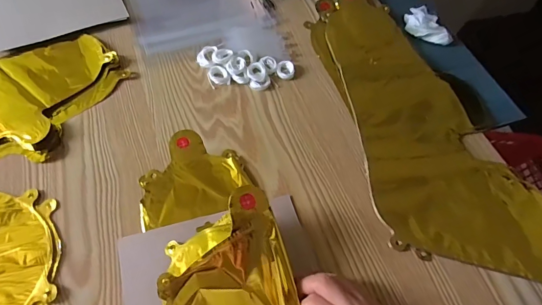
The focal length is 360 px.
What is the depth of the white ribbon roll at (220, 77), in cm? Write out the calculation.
Edges: (207, 76), (230, 76)
Physical span ≈ 3.2 cm
Span in pixels = 230 − 207 = 23 px
Distance from the camera = focal length × physical span / span in pixels = 360 × 3.2 / 23 = 50.1 cm
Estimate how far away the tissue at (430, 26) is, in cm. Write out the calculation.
Edges: (409, 8), (449, 44)
Physical span ≈ 8.4 cm
Span in pixels = √((449 − 409)² + (44 − 8)²) = 54 px
Distance from the camera = focal length × physical span / span in pixels = 360 × 8.4 / 54 = 56.0 cm
